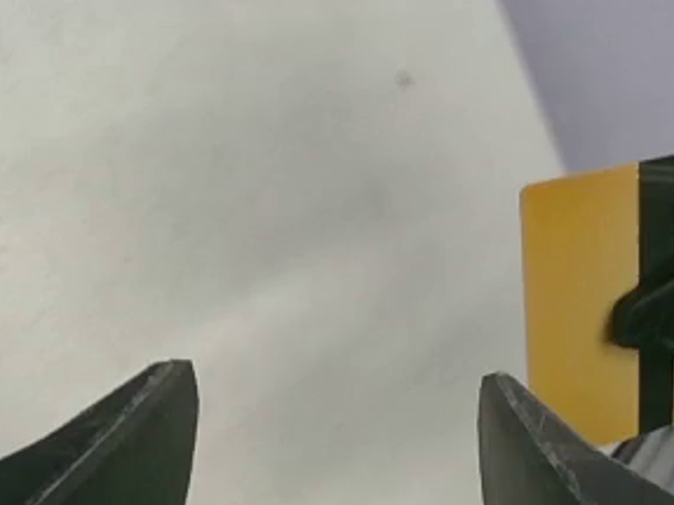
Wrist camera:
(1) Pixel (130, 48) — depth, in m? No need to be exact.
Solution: 0.45 m
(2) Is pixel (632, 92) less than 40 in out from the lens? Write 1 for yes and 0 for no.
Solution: 1
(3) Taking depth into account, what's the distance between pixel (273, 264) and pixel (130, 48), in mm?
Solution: 129 mm
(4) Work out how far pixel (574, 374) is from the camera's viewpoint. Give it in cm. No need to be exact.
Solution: 26 cm
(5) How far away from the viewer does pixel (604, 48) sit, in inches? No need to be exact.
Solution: 30 in
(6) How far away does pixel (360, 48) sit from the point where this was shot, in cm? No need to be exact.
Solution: 60 cm
